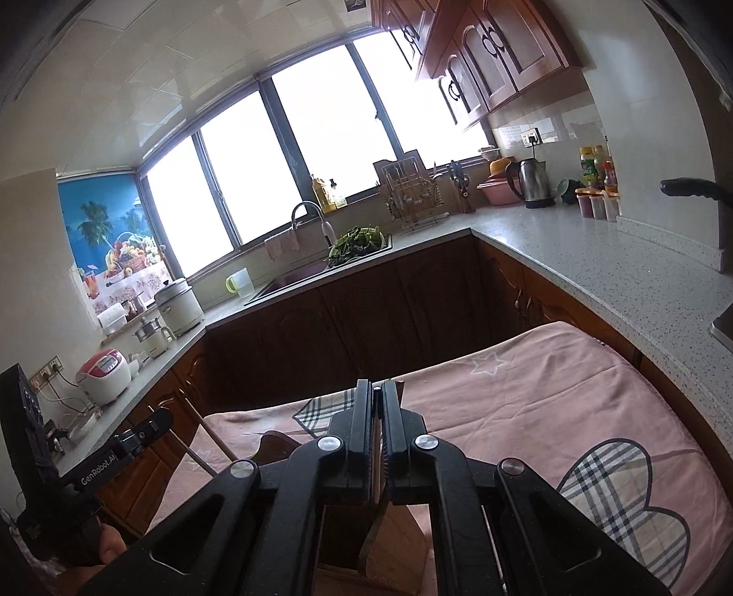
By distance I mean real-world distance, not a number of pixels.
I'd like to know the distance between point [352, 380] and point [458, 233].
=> Point [458, 233] lies at a distance from point [352, 380] of about 82.4 cm.
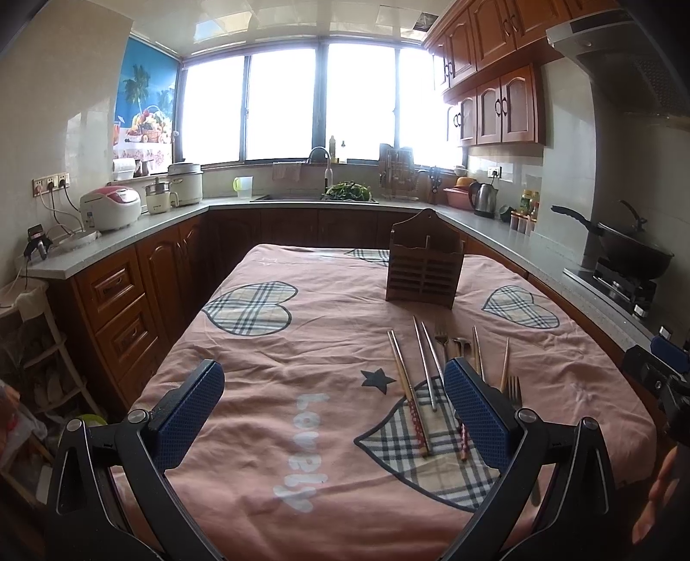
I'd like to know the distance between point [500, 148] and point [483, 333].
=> Point [483, 333] lies at a distance from point [500, 148] of about 151.3 cm.
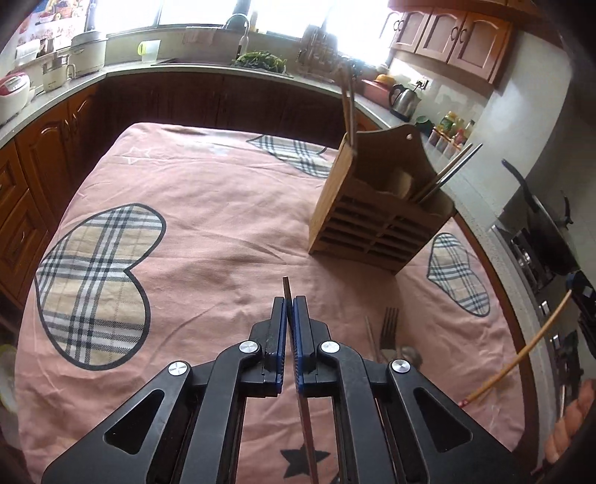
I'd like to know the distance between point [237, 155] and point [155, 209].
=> Point [155, 209] lies at a distance from point [237, 155] of about 19.4 cm.
